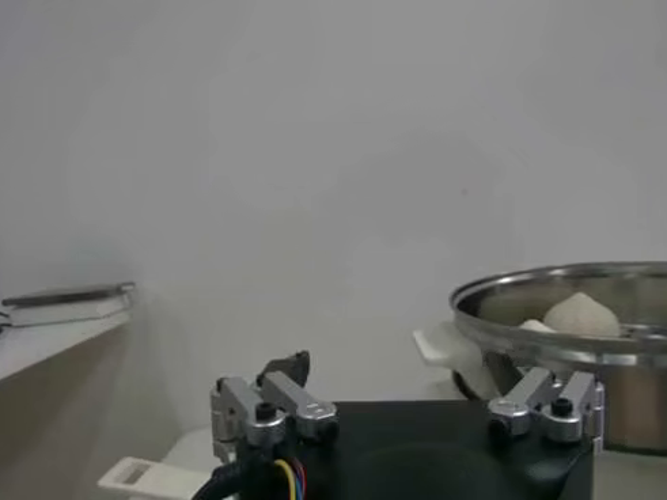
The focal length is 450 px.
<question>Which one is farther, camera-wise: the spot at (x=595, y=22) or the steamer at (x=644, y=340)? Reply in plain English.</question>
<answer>That's the spot at (x=595, y=22).</answer>
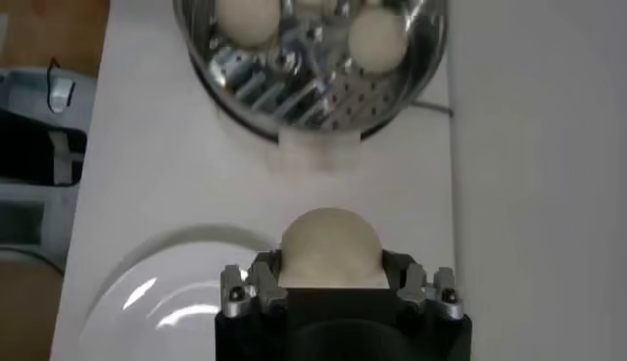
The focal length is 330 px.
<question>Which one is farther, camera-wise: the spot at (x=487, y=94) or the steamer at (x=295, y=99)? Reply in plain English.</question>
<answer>That's the spot at (x=487, y=94).</answer>
